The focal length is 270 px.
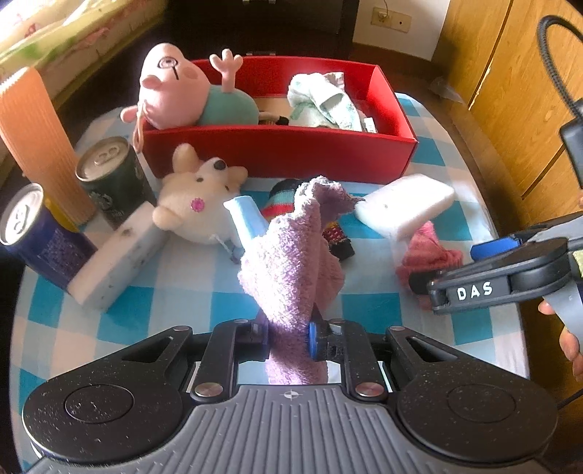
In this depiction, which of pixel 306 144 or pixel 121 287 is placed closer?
pixel 121 287

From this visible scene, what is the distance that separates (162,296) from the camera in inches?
8.55

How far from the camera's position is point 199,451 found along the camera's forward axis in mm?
39

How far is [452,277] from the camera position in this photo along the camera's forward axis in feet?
0.492

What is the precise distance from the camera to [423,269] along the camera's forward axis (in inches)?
7.89

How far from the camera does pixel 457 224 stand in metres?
0.269

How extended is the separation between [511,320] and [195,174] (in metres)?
0.355

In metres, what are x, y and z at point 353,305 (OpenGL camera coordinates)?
(0.053, -0.049, -0.224)

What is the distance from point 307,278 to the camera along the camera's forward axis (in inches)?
4.47

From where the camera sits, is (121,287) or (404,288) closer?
(121,287)

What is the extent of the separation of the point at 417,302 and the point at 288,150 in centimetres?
18.7

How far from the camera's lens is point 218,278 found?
0.229m

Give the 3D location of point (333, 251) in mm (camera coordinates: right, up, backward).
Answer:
(37, -4, -236)

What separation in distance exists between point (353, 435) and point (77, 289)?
0.202 meters

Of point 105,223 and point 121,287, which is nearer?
point 121,287

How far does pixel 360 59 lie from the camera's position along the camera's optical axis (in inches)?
37.98

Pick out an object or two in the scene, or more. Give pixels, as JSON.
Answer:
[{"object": "ribbed orange tube", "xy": [40, 146]}]

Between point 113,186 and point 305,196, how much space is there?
0.517 ft
